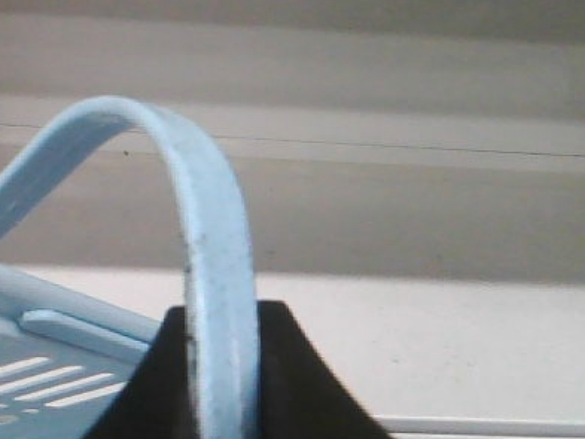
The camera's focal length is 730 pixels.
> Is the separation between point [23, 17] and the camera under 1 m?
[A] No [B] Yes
B
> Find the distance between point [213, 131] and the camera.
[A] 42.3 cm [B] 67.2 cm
B
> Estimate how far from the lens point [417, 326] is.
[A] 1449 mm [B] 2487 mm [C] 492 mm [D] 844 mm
C
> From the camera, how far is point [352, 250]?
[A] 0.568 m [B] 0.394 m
A
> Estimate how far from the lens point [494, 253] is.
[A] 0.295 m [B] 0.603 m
B
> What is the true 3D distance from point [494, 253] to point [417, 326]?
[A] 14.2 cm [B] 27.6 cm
A
